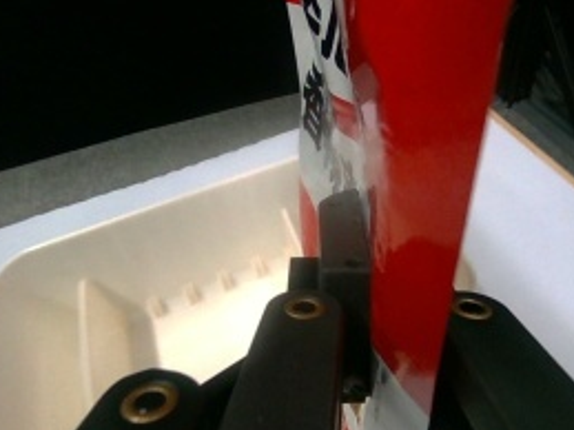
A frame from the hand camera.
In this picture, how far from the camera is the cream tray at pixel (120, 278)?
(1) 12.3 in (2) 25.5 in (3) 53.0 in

1

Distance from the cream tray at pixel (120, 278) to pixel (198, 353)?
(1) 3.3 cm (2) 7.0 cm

2

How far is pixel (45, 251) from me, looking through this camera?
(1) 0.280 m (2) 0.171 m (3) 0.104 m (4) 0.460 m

1

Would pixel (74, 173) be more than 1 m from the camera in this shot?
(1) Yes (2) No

1

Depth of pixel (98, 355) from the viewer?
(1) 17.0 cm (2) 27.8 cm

2

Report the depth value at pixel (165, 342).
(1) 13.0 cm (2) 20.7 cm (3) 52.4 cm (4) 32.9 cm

4

